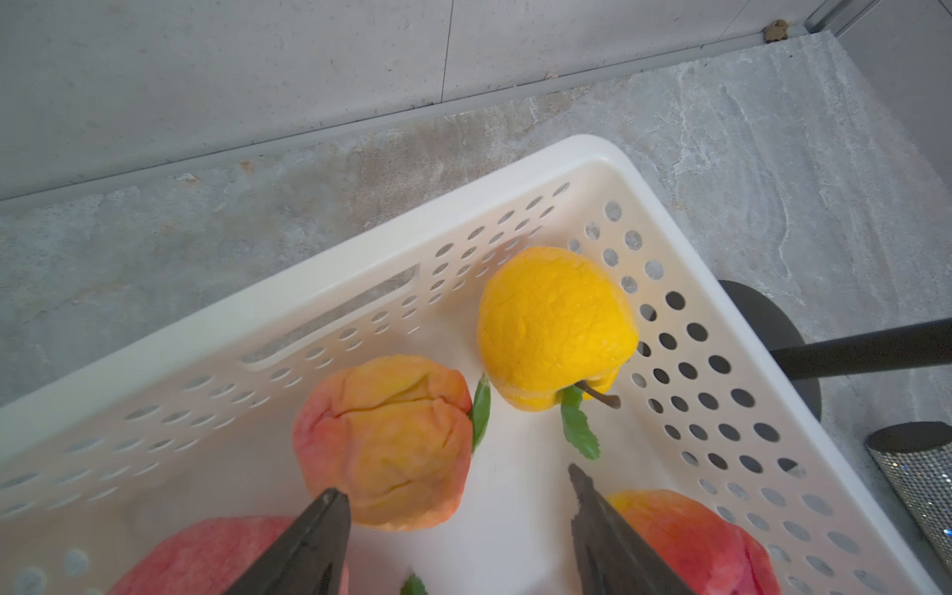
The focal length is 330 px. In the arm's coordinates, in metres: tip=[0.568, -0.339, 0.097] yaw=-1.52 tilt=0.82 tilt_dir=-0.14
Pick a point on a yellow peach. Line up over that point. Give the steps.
Yellow peach: at (557, 325)
Spot straight below the gripper: (458, 491)
Gap right in the image ≈ 0.033 m
Gap up in the image ≈ 0.049 m
Image right, in the arm's axes = (cos(yaw), sin(yaw)) = (cos(-1.52), sin(-1.52)) = (0.051, -0.999)
Image up, in the arm's axes = (-sin(yaw), cos(yaw)) = (0.999, 0.051)
Move = gap right × image right + gap up × image up = 0.033 × (0.051, -0.999) + 0.049 × (0.999, 0.051) = (0.051, -0.030) m
Target = tip + move = (0.568, -0.339) + (0.051, -0.030) = (0.619, -0.369) m
Length of the move = √(0.051² + (-0.030)²) = 0.059 m
Lined up before the move (within 0.02 m)? 0.059 ≥ 0.02, so no
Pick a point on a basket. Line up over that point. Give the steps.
Basket: at (593, 149)
Spot straight below the gripper: (458, 491)
Gap right in the image ≈ 0.045 m
Gap up in the image ≈ 0.108 m
Image right, in the arm's axes = (cos(yaw), sin(yaw)) = (cos(-1.52), sin(-1.52)) = (0.051, -0.999)
Image up, in the arm's axes = (-sin(yaw), cos(yaw)) = (0.999, 0.051)
Move = gap right × image right + gap up × image up = 0.045 × (0.051, -0.999) + 0.108 × (0.999, 0.051) = (0.110, -0.039) m
Target = tip + move = (0.568, -0.339) + (0.110, -0.039) = (0.678, -0.378) m
Length of the move = √(0.110² + (-0.039)²) = 0.117 m
Lined up before the move (within 0.02 m)? 0.117 ≥ 0.02, so no
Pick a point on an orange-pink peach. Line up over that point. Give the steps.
Orange-pink peach: at (386, 438)
Spot straight below the gripper: (458, 491)
Gap right in the image ≈ -0.023 m
Gap up in the image ≈ 0.015 m
Image right, in the arm's axes = (cos(yaw), sin(yaw)) = (cos(-1.52), sin(-1.52)) = (0.051, -0.999)
Image up, in the arm's axes = (-sin(yaw), cos(yaw)) = (0.999, 0.051)
Move = gap right × image right + gap up × image up = -0.023 × (0.051, -0.999) + 0.015 × (0.999, 0.051) = (0.014, 0.024) m
Target = tip + move = (0.568, -0.339) + (0.014, 0.024) = (0.582, -0.315) m
Length of the move = √(0.014² + 0.024²) = 0.028 m
Lined up before the move (within 0.02 m)? 0.028 ≥ 0.02, so no
